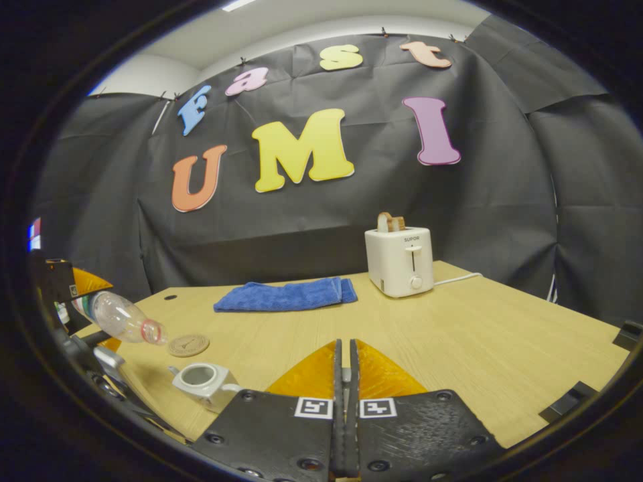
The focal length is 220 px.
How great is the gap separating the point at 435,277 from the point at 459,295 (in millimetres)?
163

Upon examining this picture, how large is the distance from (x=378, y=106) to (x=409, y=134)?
18.4cm

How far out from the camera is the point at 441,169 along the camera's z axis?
63.8 centimetres

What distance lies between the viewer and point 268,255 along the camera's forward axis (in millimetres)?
801

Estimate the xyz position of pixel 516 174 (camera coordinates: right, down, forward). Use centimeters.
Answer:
(69.1, -30.7, 53.5)

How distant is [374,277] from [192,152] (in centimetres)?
104.5

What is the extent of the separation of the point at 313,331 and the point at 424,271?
0.954ft

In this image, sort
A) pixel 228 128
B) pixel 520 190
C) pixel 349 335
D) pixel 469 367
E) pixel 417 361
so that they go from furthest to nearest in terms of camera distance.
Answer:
pixel 228 128 → pixel 520 190 → pixel 349 335 → pixel 417 361 → pixel 469 367

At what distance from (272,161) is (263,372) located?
2.532ft

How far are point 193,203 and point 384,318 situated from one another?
91.5cm

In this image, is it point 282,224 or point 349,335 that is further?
point 282,224

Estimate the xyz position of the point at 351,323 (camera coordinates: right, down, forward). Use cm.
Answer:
(5.4, 17.1, 38.0)

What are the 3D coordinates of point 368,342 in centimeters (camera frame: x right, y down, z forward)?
(7.0, 17.6, 30.0)

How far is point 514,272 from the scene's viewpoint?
573 mm

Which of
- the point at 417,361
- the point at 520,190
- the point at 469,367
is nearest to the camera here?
the point at 469,367

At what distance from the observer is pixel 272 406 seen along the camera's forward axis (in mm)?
60

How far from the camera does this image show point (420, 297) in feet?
1.464

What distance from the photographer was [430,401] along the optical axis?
54 millimetres

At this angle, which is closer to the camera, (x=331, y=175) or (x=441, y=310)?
(x=441, y=310)

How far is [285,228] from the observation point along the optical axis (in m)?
0.771

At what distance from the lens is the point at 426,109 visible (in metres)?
0.599

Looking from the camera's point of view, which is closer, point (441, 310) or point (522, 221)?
point (441, 310)

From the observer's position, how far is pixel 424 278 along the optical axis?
463mm
